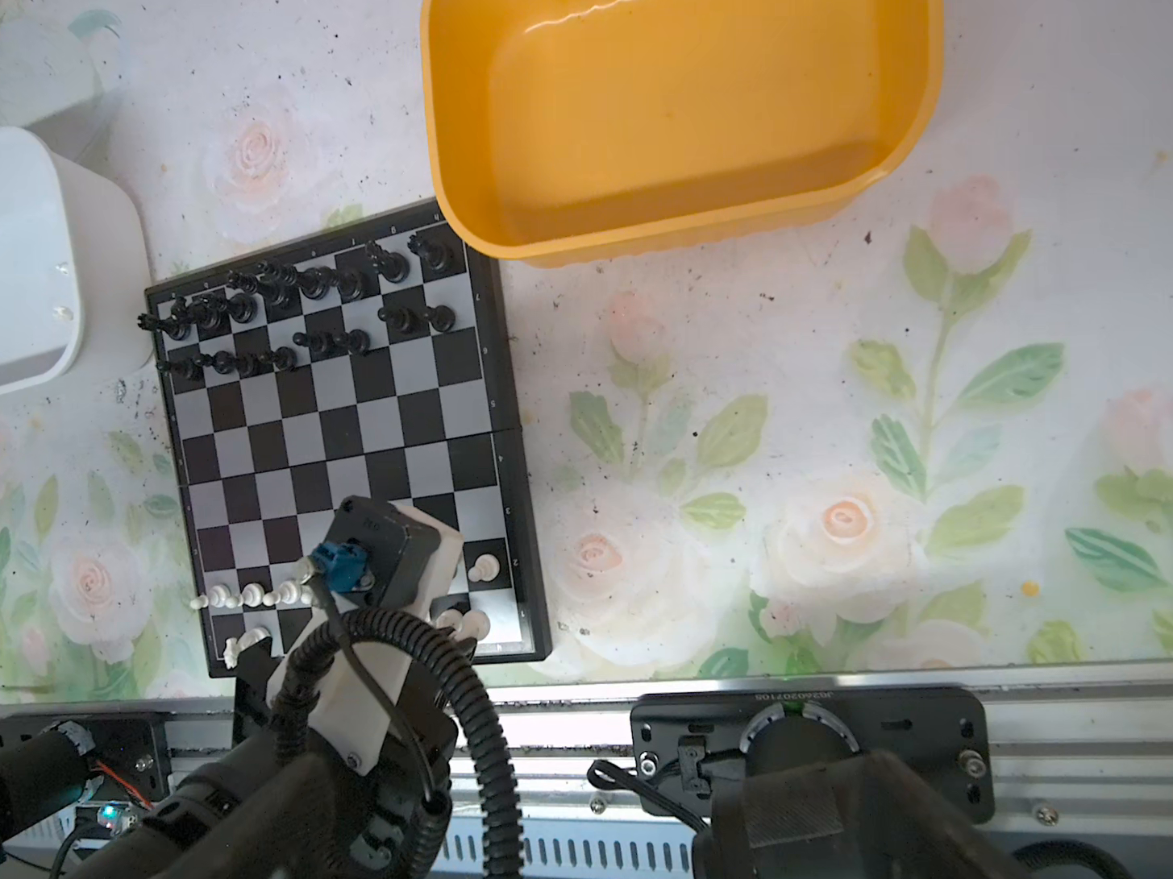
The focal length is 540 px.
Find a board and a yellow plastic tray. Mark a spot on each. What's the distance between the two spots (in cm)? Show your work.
Board: pixel (394, 422), depth ≈ 36.5 cm
Yellow plastic tray: pixel (652, 107), depth ≈ 32.0 cm
Gap in the image plane ≈ 24.0 cm
Depth gap = 36.5 − 32.0 = 4.5 cm
Distance = √(gap in the image plane² + depth gap²) = √(24.0² + 4.5²) = 24.4 cm
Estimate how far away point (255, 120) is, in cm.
39.4
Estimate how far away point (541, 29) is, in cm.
33.2
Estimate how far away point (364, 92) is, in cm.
37.1
